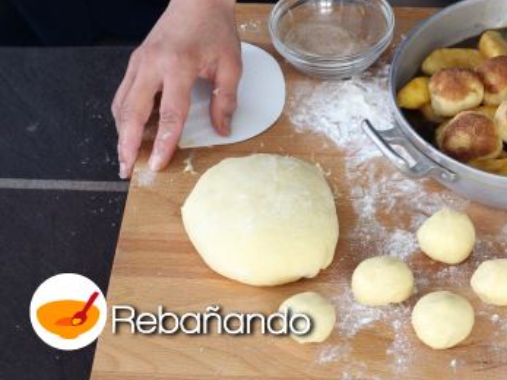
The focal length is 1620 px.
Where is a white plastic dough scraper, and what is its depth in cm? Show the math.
Position in the image: (249, 103)
Edges: (180, 146), (281, 69)
Apparent size = sqrt((281 - 180)^2 + (146 - 69)^2) = 127 px
Actual size: about 11.7 cm
Depth = focal length * actual size / apparent size = 1620 * 11.7 / 127 = 149.2 cm
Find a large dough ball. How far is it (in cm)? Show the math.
Position in the image: (263, 219)
Edges: (181, 208), (338, 230)
Apparent size = sqrt((338 - 181)^2 + (230 - 208)^2) = 159 px
Actual size: about 13.2 cm
Depth = focal length * actual size / apparent size = 1620 * 13.2 / 159 = 134.5 cm
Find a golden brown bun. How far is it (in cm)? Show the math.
Position in the image: (469, 138)
Edges: (437, 135), (501, 142)
Apparent size = sqrt((501 - 437)^2 + (142 - 135)^2) = 64 px
Actual size: about 5.5 cm
Depth = focal length * actual size / apparent size = 1620 * 5.5 / 64 = 139.2 cm
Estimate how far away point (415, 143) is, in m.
1.37
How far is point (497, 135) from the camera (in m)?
1.39
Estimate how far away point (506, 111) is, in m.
1.40
